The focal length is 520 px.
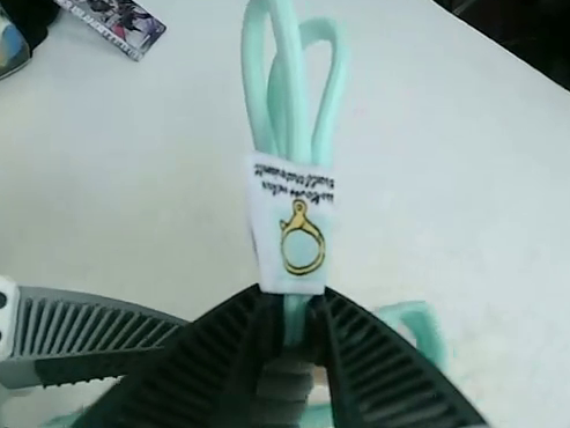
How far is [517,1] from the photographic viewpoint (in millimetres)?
1479

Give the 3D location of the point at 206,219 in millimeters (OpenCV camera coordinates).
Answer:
(-60, 4, 401)

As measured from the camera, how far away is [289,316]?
0.133 metres

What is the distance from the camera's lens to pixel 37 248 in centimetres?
39.0

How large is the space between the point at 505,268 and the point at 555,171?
10.6cm

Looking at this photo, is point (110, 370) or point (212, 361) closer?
point (212, 361)

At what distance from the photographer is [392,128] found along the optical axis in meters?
0.442

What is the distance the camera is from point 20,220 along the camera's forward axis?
1.314ft

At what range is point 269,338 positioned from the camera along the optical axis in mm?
126

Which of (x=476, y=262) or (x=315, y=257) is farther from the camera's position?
(x=476, y=262)

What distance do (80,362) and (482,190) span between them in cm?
34.4

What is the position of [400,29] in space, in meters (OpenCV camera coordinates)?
(0.111, -0.177, 0.494)

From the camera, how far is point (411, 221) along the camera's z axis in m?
0.403

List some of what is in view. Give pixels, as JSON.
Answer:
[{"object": "mint cord", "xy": [283, 83]}]

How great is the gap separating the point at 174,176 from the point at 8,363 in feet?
0.915

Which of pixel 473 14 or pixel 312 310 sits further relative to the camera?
pixel 473 14

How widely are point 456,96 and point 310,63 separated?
0.135 m

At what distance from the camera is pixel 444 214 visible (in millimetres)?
406
